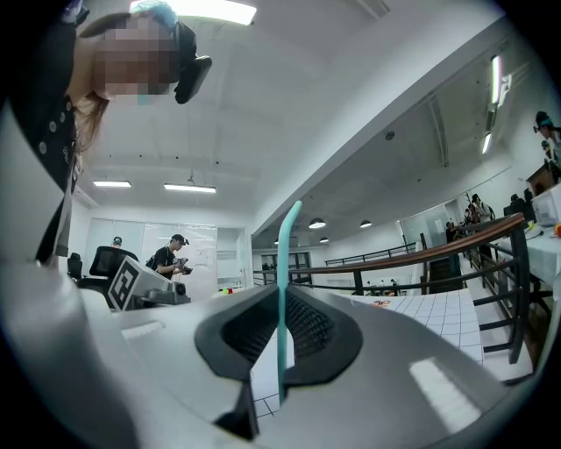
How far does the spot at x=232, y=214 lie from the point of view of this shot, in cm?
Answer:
400.9 cm
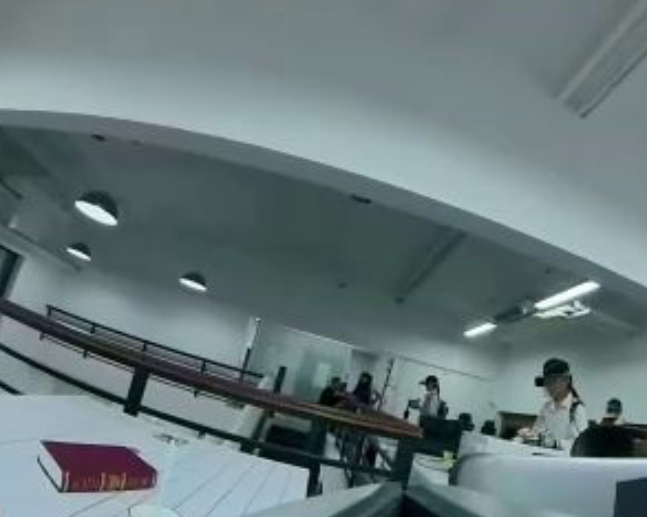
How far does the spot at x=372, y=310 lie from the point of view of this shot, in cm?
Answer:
550.0 cm
